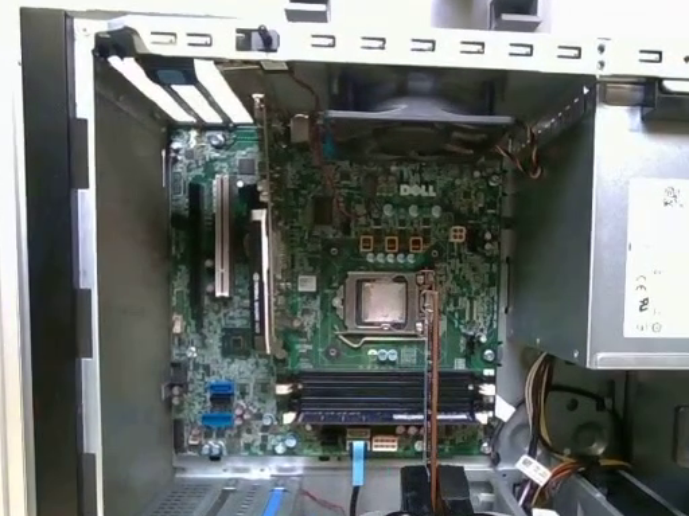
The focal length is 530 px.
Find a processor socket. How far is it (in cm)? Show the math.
Location: (380, 300)
Opposite edges: (344, 301), (418, 303)
Span in the image = √((418 − 344)² + (303 − 301)²) = 74 px
Physical span ≈ 5.5 cm
Depth = focal length × physical span / span in the image = 530 × 5.5 / 74 = 39.4 cm
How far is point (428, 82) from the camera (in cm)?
25.0
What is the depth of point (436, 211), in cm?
38.9
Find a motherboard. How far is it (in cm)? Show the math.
Location: (304, 253)
Opposite edges: (171, 285), (498, 290)
Span in the image = √((498 − 171)² + (290 − 285)²) = 327 px
Physical span ≈ 24.4 cm
Depth = focal length × physical span / span in the image = 530 × 24.4 / 327 = 39.5 cm
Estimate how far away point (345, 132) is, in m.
0.281
